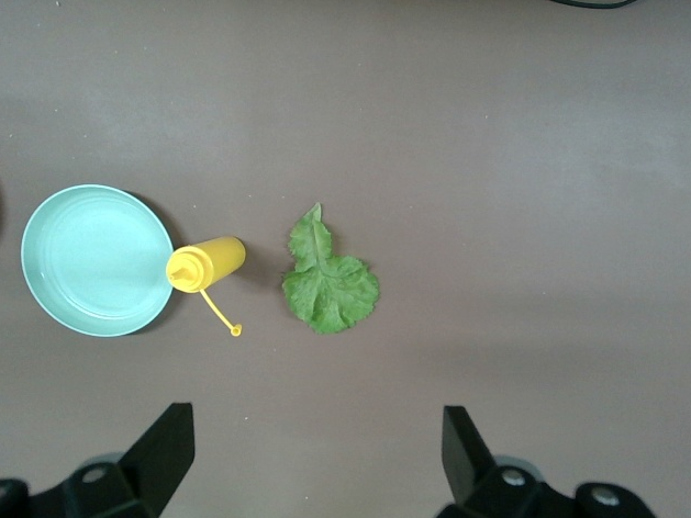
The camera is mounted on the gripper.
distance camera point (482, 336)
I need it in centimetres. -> 57.4 cm
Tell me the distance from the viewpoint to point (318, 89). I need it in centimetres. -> 52.9 cm
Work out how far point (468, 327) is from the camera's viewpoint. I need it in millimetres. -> 573 mm
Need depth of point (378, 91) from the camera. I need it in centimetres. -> 52.8 cm
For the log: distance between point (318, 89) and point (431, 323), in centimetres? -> 33.7 cm
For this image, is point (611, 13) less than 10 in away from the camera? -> No
